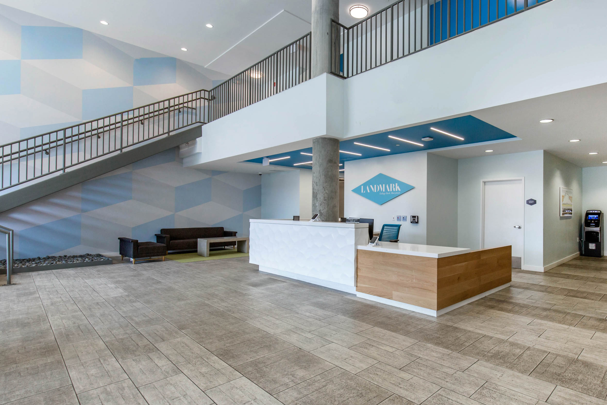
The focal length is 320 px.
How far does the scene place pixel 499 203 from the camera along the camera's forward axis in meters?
8.31

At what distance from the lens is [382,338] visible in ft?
11.2

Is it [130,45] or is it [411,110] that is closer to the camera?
[411,110]

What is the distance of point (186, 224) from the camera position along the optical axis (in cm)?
1165

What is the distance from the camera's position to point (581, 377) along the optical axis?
8.82 ft

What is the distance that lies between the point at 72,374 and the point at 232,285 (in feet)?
10.7

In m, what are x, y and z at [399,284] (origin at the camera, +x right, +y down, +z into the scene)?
(1.34, 1.15, 4.52)

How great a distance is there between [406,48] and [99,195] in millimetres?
9313

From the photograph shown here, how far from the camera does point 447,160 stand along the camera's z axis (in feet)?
28.8

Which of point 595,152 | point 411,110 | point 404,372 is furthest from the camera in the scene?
point 595,152

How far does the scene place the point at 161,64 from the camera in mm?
11031

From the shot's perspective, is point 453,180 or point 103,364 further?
point 453,180

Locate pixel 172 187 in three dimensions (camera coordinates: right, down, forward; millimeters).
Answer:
(-4567, -533, 11227)

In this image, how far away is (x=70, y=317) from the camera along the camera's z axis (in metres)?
4.07

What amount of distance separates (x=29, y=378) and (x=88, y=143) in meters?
8.61

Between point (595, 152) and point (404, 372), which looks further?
point (595, 152)

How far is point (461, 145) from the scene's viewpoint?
24.8 ft

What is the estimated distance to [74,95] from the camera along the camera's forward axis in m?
9.30

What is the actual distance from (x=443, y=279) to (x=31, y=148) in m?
9.48

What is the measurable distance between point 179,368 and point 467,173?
8.60 m

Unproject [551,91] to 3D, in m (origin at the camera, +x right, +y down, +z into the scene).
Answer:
(2.89, -1.29, 3.75)

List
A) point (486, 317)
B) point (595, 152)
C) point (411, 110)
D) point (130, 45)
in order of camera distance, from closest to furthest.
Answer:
point (486, 317) < point (411, 110) < point (595, 152) < point (130, 45)

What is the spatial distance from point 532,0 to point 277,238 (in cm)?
628
